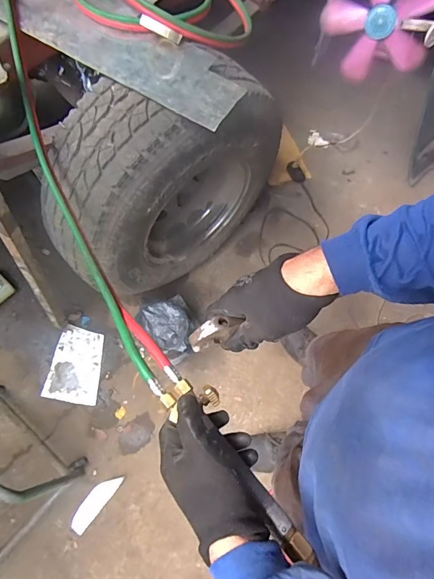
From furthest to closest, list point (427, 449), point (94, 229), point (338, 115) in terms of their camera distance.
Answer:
1. point (338, 115)
2. point (94, 229)
3. point (427, 449)

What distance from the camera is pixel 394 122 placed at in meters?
1.77

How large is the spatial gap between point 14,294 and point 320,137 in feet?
4.71

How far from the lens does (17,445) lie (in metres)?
1.35

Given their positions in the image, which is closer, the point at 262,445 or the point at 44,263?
the point at 262,445

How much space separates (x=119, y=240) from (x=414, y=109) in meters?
1.57

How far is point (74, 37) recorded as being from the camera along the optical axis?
34.51 inches

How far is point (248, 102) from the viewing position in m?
0.94

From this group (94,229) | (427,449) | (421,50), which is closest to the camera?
(427,449)

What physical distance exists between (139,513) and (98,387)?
1.391 ft

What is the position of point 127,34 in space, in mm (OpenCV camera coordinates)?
(-201, -568, 876)

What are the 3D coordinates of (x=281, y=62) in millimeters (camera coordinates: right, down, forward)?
(270, -954, 1646)

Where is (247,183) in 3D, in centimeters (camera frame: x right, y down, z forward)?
(9.7, -33.5, 123.5)

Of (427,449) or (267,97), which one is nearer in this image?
(427,449)

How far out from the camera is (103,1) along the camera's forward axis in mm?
935

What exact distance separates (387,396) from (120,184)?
705 mm

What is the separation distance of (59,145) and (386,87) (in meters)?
1.48

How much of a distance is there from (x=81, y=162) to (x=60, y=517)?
1089 millimetres

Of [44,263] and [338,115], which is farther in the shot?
[338,115]

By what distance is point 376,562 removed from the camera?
0.892 ft

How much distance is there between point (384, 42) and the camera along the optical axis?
1.08m

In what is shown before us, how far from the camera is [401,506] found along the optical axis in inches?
9.82

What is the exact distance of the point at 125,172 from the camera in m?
0.83
